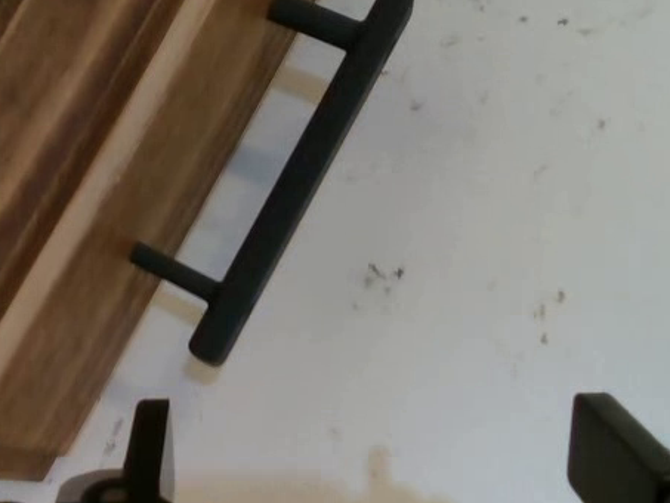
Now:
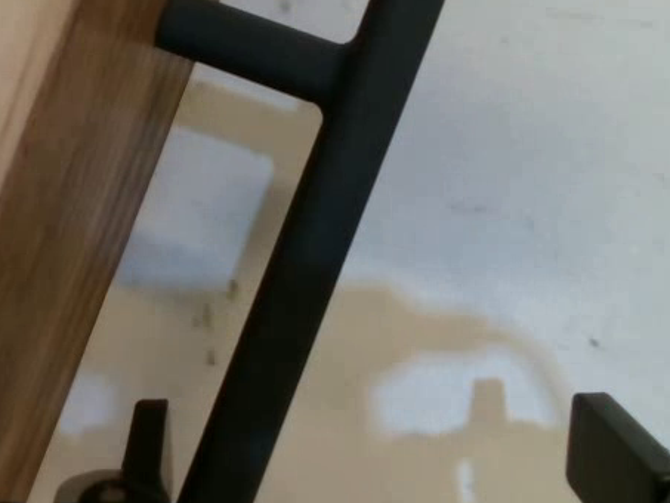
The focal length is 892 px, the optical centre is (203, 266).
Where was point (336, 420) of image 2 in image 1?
[630, 379]
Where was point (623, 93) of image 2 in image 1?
out of view
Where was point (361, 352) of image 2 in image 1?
[649, 338]
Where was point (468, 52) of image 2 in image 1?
out of view
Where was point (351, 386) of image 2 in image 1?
[641, 358]
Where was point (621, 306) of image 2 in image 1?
out of view
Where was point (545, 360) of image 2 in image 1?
out of view
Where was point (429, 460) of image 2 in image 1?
out of view
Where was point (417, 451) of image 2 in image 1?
out of view
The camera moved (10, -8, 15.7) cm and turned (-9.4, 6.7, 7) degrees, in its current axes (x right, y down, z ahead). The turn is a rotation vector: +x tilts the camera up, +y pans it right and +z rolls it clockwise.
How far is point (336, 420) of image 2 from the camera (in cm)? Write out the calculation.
Same point in image 1: (630, 379)
Lens distortion: small
Without the rotation = (630, 379) rotated by (9.4, -6.7, -7) degrees = (508, 186)
Parallax in y = 186 - 420 = -234 px
Pixels from centre = 186 - 266 = -80 px
Depth = (focal length * move down - pixels from centre * move ahead) / parallax = (892 * (-8) - (-80) * 15.7) / (-234) = (-7136 - (-1256)) / (-234) = -5880 / (-234) = 25.1 cm
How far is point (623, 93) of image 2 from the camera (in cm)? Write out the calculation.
Same point in image 1: out of view, so can't triangulate
Depth ≈ 25.0 cm
